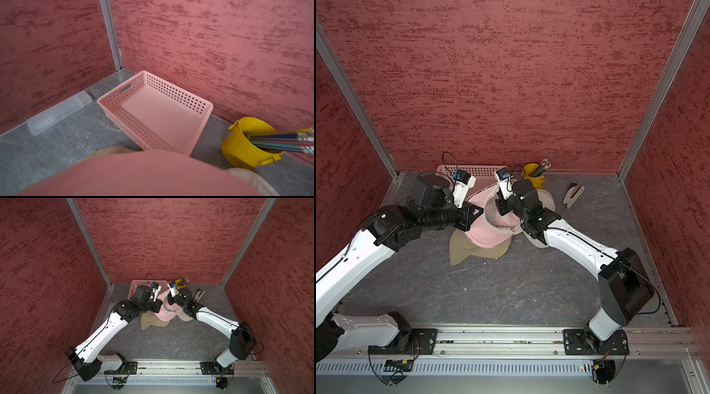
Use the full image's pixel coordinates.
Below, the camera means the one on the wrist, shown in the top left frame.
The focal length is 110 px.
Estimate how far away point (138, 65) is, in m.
0.648
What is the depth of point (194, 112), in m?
0.448
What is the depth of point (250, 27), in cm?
27.9
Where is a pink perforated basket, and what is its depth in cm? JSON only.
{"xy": [169, 91], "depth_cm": 48.4}
